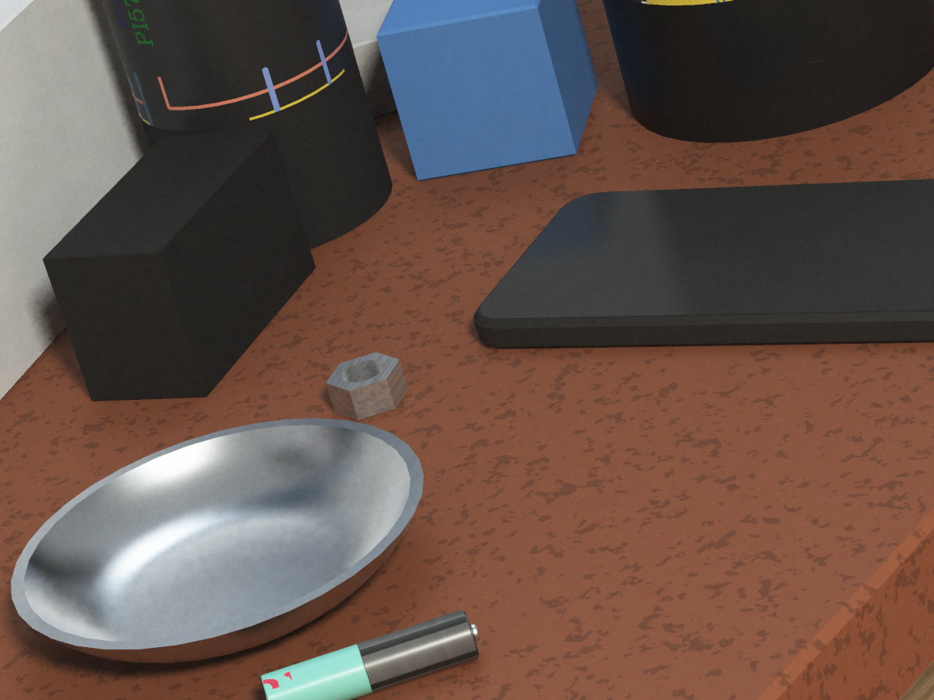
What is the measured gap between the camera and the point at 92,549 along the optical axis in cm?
76.8

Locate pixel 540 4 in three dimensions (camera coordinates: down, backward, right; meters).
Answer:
(-0.091, -0.903, 0.019)

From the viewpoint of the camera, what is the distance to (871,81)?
89.4cm

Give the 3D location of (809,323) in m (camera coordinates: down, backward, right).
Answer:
(-0.006, -0.783, 0.078)

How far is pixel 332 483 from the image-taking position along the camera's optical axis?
2.527ft

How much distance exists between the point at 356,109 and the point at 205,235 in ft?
0.267

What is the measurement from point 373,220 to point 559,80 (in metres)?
0.062

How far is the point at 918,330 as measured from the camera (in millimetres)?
772

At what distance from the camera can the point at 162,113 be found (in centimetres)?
89.9

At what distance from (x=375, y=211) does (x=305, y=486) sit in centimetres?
16.1

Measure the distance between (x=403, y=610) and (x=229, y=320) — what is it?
0.492ft

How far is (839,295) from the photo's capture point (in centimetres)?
78.7

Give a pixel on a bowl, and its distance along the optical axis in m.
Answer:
(219, 540), 0.768 m

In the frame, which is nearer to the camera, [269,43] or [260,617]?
[260,617]

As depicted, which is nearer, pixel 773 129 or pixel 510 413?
pixel 510 413

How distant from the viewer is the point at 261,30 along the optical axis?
2.898 feet

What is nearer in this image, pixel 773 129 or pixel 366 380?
pixel 366 380

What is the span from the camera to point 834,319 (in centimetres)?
78.0
